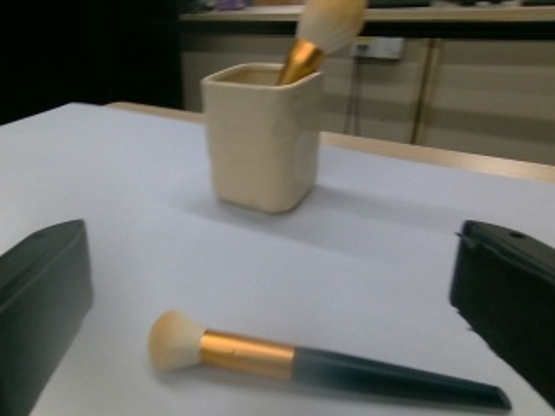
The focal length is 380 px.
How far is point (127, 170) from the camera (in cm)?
41.8
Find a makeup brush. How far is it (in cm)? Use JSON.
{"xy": [184, 345], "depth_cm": 18.7}
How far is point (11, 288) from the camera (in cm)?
6.3
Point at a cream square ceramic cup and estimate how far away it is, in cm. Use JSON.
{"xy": [261, 115], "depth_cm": 27.5}
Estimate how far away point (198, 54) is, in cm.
175.9
